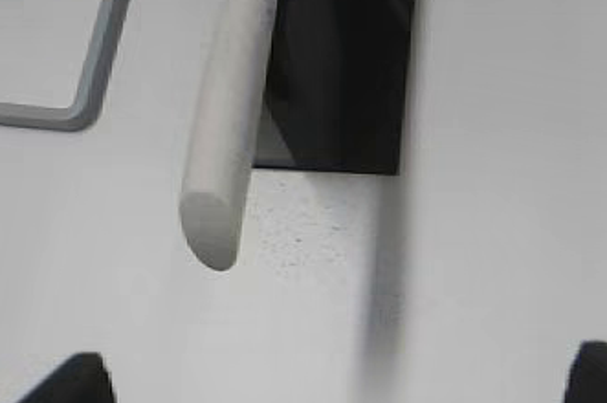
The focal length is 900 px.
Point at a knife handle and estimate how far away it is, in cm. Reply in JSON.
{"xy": [228, 83], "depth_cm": 29.2}
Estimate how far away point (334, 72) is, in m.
0.411
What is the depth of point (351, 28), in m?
0.430
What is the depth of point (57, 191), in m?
0.458
